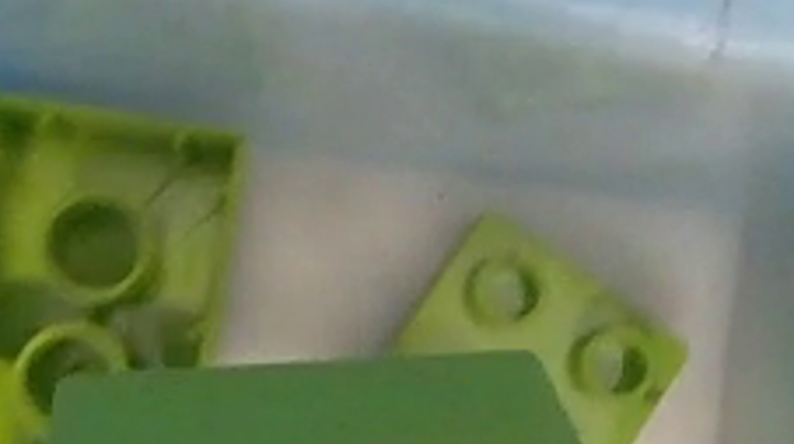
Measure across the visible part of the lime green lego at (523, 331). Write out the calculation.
True span: about 3.2 cm
Endpoints: (437, 274), (650, 415)
Span in pixels = sqrt((650 - 437)^2 + (415 - 274)^2) = 255 px
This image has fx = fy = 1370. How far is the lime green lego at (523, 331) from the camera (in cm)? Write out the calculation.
Distance from the camera = focal length * true span / span in pixels = 1370 * 3.2 / 255 = 17.2 cm
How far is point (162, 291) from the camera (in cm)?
16.1
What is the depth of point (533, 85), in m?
0.132
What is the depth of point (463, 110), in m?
0.148
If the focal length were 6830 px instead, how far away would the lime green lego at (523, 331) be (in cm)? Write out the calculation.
Distance from the camera = focal length * true span / span in pixels = 6830 * 3.2 / 255 = 85.7 cm
